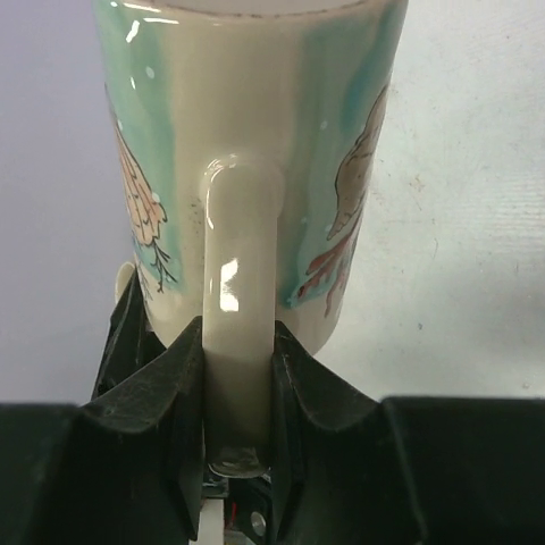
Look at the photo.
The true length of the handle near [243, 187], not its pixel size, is 8.3 cm.
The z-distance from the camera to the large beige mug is 10.7 cm.
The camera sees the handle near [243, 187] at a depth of 11.4 cm.
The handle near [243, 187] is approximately 1.8 cm in width.
